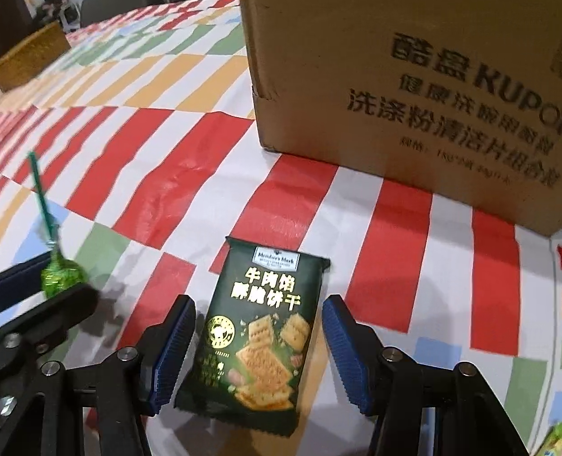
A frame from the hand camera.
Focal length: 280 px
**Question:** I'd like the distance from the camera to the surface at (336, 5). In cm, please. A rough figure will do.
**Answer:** 8

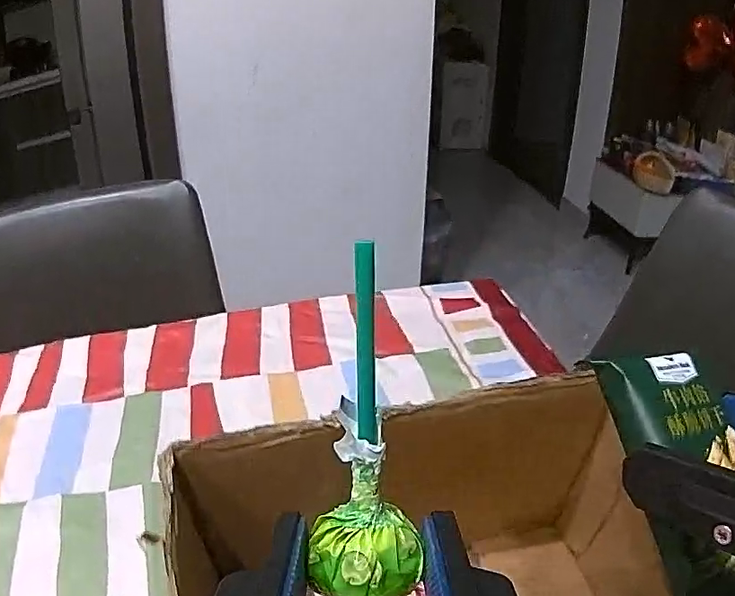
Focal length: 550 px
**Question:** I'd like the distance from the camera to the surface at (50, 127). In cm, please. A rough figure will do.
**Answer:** 277

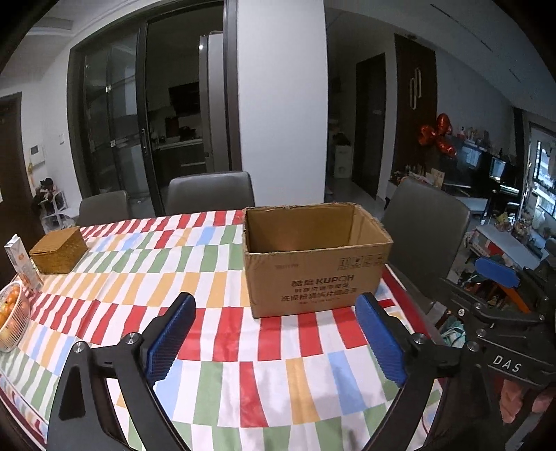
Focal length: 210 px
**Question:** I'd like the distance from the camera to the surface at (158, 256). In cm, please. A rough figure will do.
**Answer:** 53

